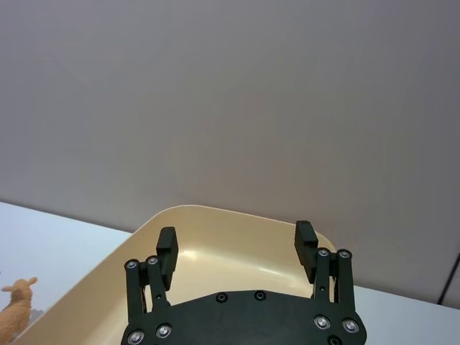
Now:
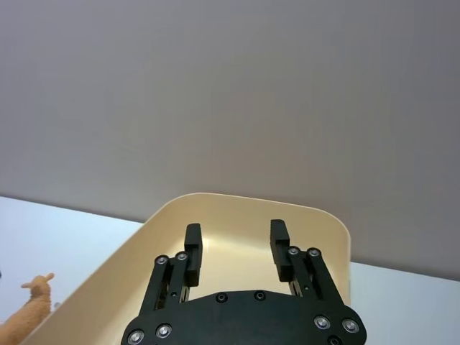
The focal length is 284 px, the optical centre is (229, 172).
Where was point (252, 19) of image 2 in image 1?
[260, 48]
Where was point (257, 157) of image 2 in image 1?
[252, 175]
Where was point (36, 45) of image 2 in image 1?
[41, 47]
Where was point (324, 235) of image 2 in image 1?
hidden
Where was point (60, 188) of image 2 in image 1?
[44, 191]
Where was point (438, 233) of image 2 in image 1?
[414, 257]
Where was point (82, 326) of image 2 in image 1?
[66, 334]
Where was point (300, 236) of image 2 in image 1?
[286, 253]
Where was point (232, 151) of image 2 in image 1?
[228, 167]
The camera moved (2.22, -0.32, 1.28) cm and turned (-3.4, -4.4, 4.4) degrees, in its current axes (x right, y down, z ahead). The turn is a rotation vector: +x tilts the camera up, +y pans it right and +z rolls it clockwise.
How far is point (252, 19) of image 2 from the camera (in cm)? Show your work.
Match in image 1: (260, 48)
Lens distortion: small
With the camera's turn undone = (260, 48) rotated by (3.4, 4.4, -4.4) degrees = (273, 23)
Disparity in x = 273 − 252 = 21 px
Pixels from centre = 273 − 229 = 44 px
Depth = (focal length × move right − pixels from centre × move ahead) / disparity = (284 × 2.22 − 44 × 1.28) / 21 = (630.48 − 56.32) / 21 = 574.16 / 21 = 27.3 cm
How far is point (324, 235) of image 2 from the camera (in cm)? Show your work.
Match in image 1: hidden, so can't triangulate
Estimated depth ≈ 35.3 cm
